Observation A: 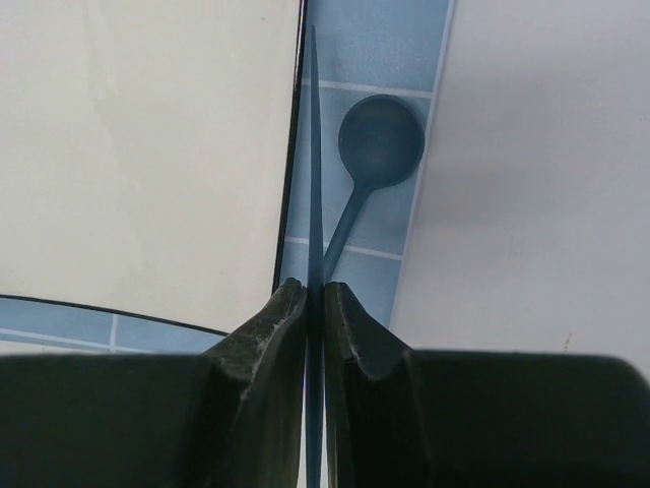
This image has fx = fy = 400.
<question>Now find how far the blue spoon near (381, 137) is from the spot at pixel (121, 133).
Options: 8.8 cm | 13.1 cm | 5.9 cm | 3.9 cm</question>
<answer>13.1 cm</answer>
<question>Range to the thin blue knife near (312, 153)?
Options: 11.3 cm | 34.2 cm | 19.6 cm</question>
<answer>19.6 cm</answer>
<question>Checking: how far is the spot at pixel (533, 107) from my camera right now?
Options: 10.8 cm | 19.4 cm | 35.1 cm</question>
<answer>19.4 cm</answer>
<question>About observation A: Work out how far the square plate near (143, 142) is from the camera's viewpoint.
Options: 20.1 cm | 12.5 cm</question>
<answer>20.1 cm</answer>
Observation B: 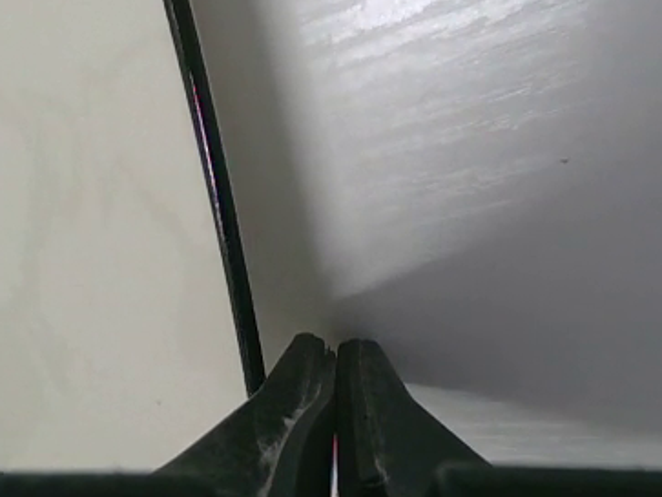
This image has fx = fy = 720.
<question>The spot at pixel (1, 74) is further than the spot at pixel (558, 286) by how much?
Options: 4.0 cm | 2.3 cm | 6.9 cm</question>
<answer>2.3 cm</answer>
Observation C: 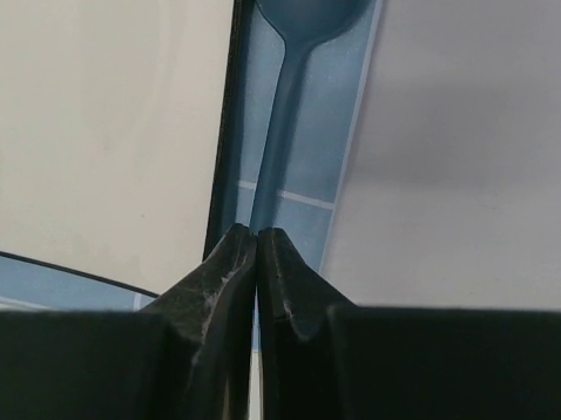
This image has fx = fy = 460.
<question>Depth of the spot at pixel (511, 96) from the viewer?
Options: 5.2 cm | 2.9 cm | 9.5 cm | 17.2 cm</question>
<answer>17.2 cm</answer>
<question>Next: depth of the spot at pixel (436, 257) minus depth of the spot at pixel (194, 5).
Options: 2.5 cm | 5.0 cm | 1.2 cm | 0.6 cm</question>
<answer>5.0 cm</answer>
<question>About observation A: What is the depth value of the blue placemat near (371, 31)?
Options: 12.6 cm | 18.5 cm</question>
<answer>18.5 cm</answer>
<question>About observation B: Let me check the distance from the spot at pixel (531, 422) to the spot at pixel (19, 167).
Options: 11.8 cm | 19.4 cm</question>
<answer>11.8 cm</answer>
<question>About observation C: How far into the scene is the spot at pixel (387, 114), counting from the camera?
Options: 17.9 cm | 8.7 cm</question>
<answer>17.9 cm</answer>
